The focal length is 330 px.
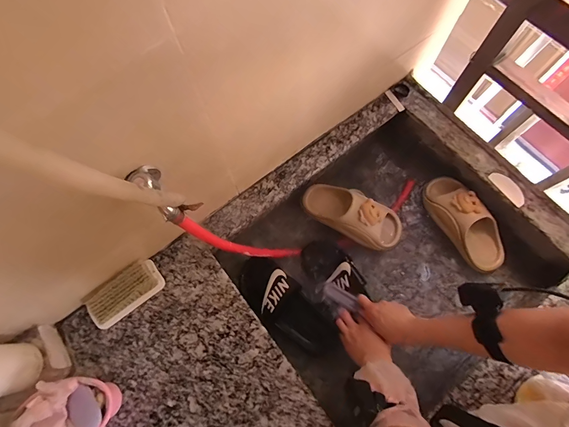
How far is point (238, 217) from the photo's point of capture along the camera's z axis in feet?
2.21

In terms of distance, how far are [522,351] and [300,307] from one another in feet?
1.27

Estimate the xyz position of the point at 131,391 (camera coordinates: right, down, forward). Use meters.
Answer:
(-0.266, 0.309, 0.572)

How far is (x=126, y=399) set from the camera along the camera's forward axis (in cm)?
56.6

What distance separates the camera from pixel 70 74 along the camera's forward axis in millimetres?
262

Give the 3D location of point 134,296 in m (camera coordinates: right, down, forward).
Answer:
(-0.273, 0.151, 0.597)

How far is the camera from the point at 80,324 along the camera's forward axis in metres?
0.61

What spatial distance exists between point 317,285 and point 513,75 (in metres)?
0.57

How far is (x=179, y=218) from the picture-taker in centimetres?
45.7

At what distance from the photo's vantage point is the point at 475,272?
778 millimetres

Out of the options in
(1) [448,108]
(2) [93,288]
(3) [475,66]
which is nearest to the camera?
(2) [93,288]

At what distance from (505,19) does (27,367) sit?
0.96 meters

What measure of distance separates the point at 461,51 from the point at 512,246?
0.46 m

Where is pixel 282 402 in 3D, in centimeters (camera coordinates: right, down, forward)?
(-0.4, 32.4, 56.0)

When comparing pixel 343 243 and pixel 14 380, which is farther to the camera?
pixel 343 243

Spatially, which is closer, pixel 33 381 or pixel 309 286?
pixel 33 381

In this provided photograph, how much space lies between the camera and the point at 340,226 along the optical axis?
0.79 metres

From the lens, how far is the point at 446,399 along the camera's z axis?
564mm

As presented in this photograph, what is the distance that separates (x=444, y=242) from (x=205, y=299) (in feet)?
1.90

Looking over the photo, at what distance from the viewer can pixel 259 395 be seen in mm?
566

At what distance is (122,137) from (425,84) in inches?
27.34

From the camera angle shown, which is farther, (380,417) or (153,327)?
(153,327)

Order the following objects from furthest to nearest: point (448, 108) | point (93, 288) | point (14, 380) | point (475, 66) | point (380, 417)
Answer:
point (448, 108) > point (475, 66) > point (93, 288) > point (14, 380) > point (380, 417)
